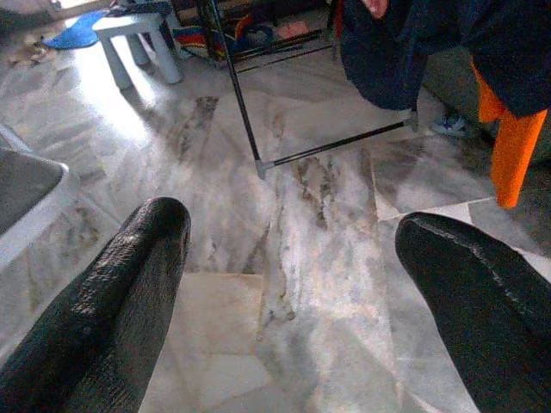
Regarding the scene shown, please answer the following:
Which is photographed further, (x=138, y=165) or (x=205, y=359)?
(x=138, y=165)

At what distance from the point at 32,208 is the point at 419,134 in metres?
1.046

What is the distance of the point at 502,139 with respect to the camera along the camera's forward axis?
59.2 cm

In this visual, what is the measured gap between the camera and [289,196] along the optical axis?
3.395 feet

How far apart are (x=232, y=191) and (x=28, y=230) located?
1.902 feet

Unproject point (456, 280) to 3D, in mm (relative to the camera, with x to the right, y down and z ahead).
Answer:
(39, 16, 77)

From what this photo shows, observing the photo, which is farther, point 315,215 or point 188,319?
point 315,215

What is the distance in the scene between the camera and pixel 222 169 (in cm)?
115.0

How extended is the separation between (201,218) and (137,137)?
530 mm

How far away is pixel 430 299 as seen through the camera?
3.54 inches

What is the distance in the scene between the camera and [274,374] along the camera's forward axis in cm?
73.7

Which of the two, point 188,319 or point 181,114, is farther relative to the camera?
point 181,114

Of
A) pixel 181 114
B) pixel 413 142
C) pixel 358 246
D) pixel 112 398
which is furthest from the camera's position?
pixel 181 114

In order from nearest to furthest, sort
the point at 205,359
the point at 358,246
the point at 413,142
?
the point at 205,359 → the point at 358,246 → the point at 413,142

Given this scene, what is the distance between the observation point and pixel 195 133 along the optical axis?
1295mm

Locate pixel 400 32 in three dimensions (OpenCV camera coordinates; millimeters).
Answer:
(188, -273, 546)

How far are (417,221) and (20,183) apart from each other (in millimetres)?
738

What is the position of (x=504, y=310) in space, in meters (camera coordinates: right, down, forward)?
(0.040, 0.019, 0.063)

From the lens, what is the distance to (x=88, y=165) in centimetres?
126.5

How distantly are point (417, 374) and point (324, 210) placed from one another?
45.9cm

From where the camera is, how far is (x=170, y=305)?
8.9 cm

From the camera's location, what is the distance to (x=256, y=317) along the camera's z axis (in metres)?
0.819

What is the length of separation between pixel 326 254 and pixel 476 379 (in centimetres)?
83.3
